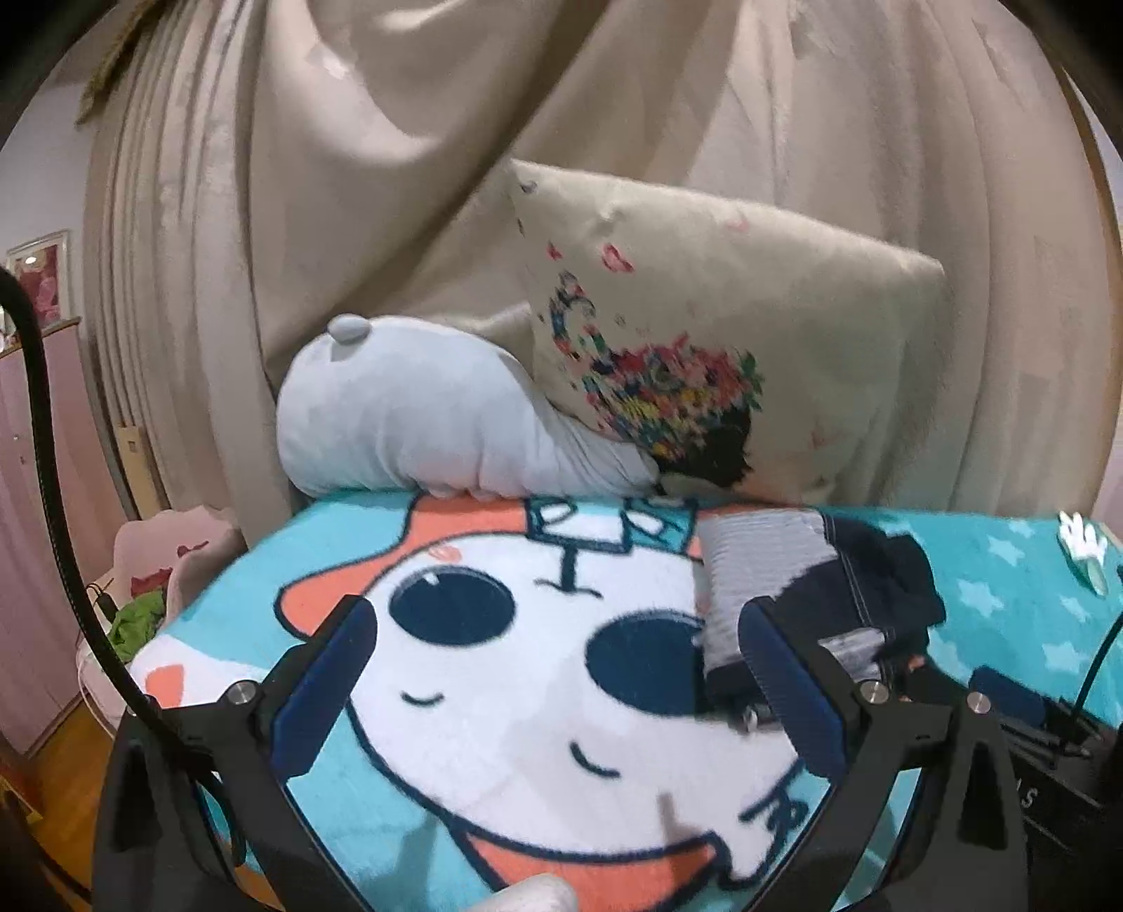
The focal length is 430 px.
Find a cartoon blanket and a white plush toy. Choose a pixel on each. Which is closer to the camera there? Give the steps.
Cartoon blanket: at (520, 729), depth: about 21.0 cm
White plush toy: at (387, 400), depth: about 39.2 cm
Compare the depths: 21.0 < 39.2
Closer: cartoon blanket
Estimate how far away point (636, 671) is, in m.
0.245
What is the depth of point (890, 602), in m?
0.201
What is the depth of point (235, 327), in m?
0.472
